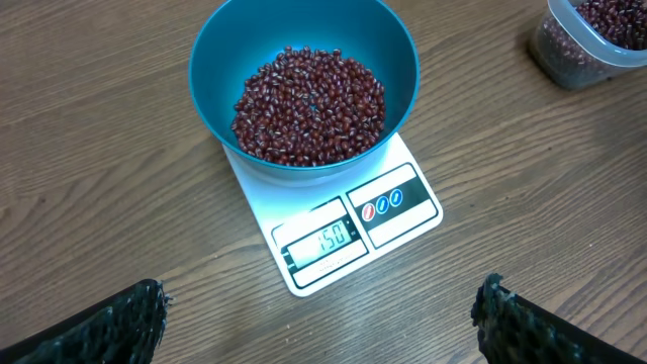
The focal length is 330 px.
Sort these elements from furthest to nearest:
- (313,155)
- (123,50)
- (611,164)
(123,50)
(611,164)
(313,155)

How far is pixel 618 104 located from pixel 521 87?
0.107m

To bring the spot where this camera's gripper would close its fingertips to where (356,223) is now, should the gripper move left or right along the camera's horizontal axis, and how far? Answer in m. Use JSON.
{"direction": "right", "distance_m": 0.029}

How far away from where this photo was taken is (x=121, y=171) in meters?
0.320

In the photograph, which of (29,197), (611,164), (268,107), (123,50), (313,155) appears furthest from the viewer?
(123,50)

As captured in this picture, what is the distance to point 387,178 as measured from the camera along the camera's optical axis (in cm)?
30.1

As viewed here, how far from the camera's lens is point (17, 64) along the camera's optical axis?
0.358m

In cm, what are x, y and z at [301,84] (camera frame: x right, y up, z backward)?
(-2.1, 9.0, -29.8)

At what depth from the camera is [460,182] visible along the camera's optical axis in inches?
12.75

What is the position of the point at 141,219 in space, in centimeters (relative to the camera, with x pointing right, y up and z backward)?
(-17.1, -3.4, -30.4)

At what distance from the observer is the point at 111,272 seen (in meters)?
0.288

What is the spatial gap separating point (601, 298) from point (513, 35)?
29.5 centimetres

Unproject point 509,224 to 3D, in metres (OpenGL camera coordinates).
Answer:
(0.176, -0.040, -0.311)

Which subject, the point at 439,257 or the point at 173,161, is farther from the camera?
the point at 173,161

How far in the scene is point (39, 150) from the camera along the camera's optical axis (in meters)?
0.325

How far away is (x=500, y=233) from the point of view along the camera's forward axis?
0.308 metres

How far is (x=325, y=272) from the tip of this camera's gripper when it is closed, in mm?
188

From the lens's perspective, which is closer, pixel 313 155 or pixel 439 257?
pixel 313 155

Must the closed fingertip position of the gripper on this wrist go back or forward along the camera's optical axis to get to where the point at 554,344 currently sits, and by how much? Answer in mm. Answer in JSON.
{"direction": "back", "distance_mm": 29}

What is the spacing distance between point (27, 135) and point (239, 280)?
0.266m

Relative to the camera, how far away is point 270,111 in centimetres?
28.6

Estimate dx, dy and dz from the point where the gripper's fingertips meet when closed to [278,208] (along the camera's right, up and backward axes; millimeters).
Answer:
(-39, 11, -193)

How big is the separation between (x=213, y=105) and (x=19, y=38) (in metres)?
0.298

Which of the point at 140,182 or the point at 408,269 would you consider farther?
the point at 140,182

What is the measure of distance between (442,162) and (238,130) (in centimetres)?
20.0

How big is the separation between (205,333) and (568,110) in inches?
16.80

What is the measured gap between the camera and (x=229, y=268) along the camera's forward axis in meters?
0.292
